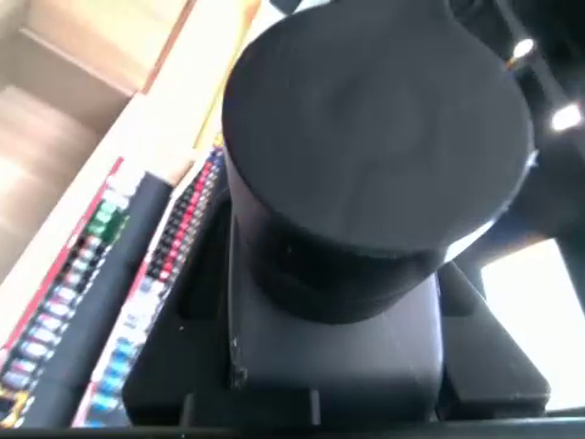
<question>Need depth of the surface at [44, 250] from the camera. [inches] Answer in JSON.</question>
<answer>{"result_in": 20}</answer>
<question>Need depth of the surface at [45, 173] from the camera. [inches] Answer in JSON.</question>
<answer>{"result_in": 27}</answer>
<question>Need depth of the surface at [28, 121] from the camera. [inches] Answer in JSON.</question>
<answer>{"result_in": 29}</answer>
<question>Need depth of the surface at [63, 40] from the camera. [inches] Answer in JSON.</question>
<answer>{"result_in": 30}</answer>
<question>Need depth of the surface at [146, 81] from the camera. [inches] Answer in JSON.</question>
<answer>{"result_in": 32}</answer>
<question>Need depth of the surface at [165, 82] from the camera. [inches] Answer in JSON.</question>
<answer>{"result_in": 32}</answer>
